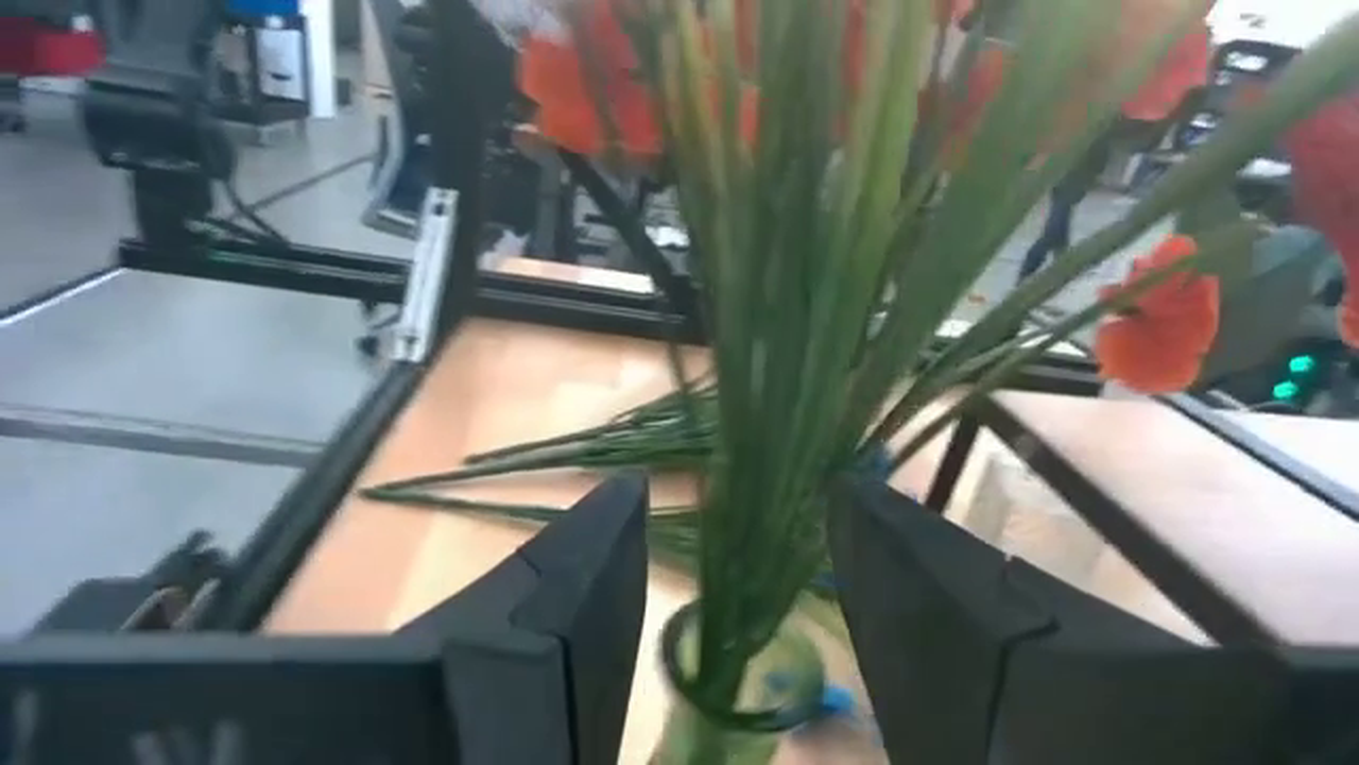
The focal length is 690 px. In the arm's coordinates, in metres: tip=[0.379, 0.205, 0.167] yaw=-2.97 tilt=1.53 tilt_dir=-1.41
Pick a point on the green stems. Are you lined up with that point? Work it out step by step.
Green stems: at (776, 319)
Spot straight below the gripper: (743, 496)
Offset right in the image ≈ 0.000 m
Offset up in the image ≈ 0.001 m
Image right, in the arm's axes = (cos(yaw), sin(yaw)) = (cos(-2.97), sin(-2.97)) = (-0.985, -0.171)
Image up, in the arm's axes = (-sin(yaw), cos(yaw)) = (0.171, -0.985)
Move = offset right × image right + offset up × image up = 0.000 × (-0.985, -0.171) + 0.001 × (0.171, -0.985) = (0.000, -0.001) m
Target = tip + move = (0.379, 0.205) + (0.000, -0.001) = (0.379, 0.204) m
Distance to move = √(0.000² + (-0.001)²) = 0.001 m
Lined up (within 0.02 m)? 0.001 < 0.02, so yes
